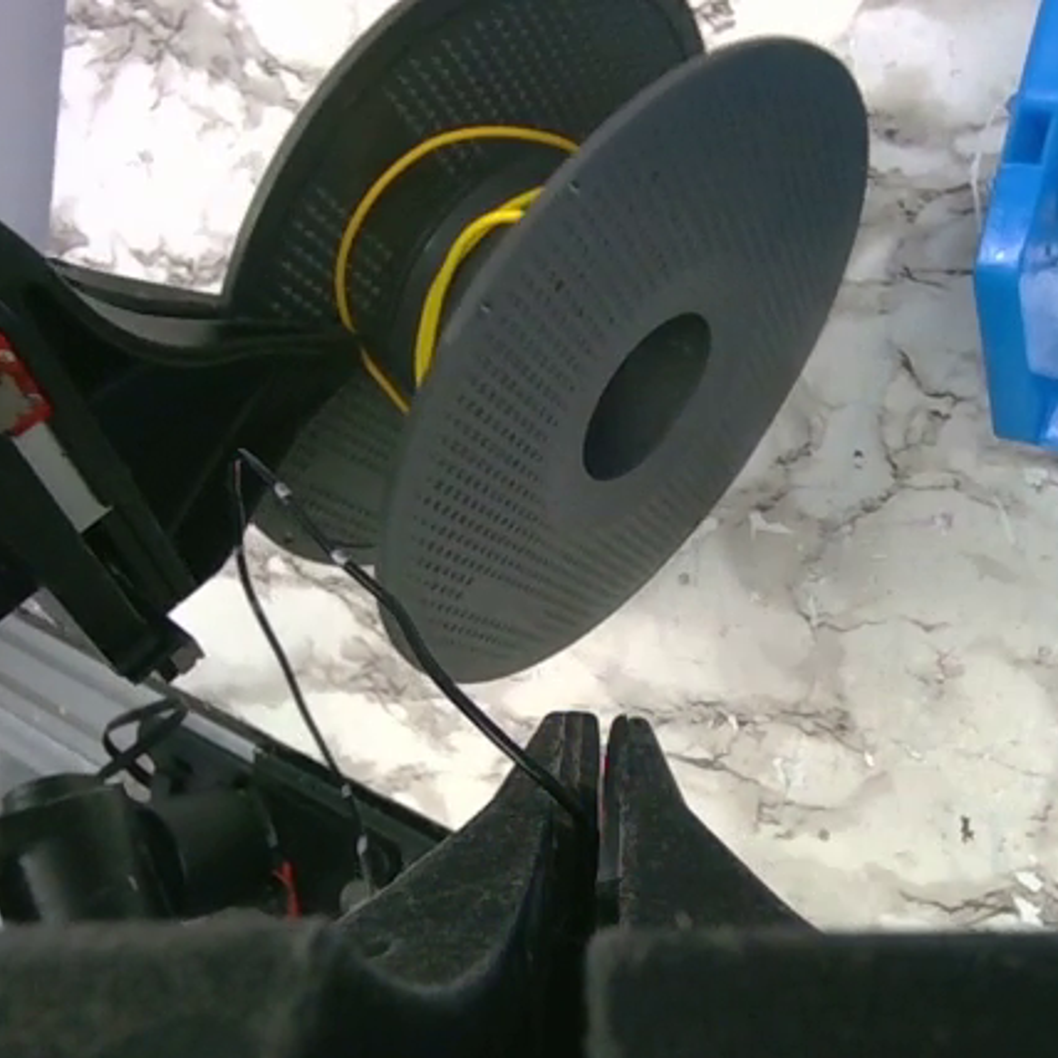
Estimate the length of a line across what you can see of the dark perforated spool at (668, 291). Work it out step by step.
Real size ≈ 16.4 cm
Edge pixels: (418, 625), (839, 64)
Size in the image = √((839 - 418)² + (625 - 64)²) = 701 px
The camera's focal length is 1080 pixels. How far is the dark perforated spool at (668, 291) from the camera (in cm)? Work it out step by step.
Distance from the camera = focal length × real size / size in the image = 1080 × 16.4 / 701 = 25.3 cm
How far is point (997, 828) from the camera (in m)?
0.367
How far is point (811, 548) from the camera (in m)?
0.393
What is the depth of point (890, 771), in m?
0.385
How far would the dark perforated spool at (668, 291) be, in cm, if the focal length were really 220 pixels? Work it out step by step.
Distance from the camera = focal length × real size / size in the image = 220 × 16.4 / 701 = 5.1 cm
